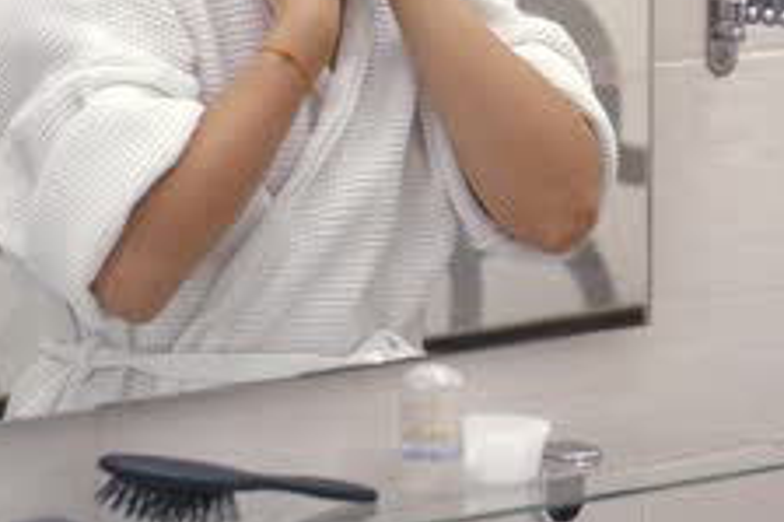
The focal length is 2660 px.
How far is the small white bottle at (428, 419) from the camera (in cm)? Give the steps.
Edge pixels: (432, 361), (430, 463)
Actual span ≈ 6.8 cm
Apparent span = sqrt((432 - 430)^2 + (463 - 361)^2) = 102 px
Distance from the camera = focal length * actual span / apparent span = 2660 * 6.8 / 102 = 177.3 cm
